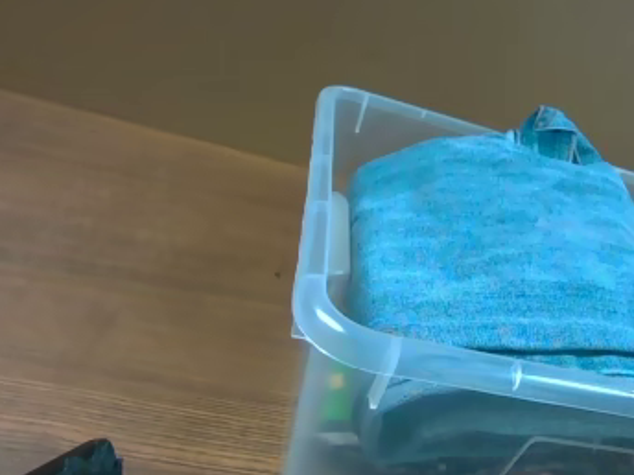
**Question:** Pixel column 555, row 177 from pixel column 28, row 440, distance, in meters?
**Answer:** 0.291

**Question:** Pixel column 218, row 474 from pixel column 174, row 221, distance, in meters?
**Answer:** 0.230

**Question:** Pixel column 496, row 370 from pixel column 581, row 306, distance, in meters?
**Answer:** 0.078

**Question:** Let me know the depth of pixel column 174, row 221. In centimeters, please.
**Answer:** 47.6

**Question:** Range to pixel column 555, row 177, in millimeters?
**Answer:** 319

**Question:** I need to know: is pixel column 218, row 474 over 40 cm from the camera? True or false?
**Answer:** false

